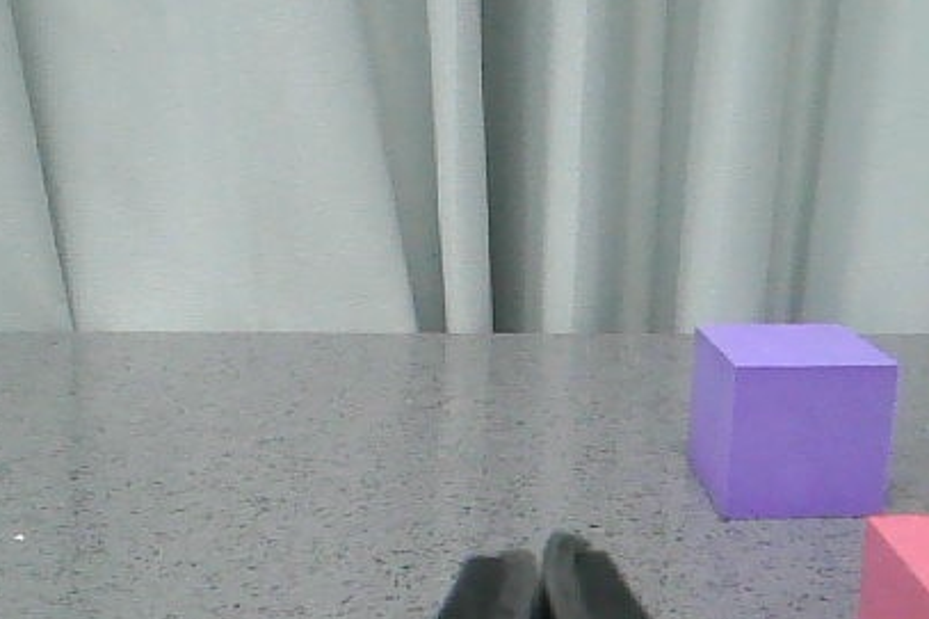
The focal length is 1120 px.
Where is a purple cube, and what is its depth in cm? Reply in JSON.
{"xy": [793, 405], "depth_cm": 40.6}
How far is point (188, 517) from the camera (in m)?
0.410
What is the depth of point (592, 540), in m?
0.395
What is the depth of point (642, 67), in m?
0.658
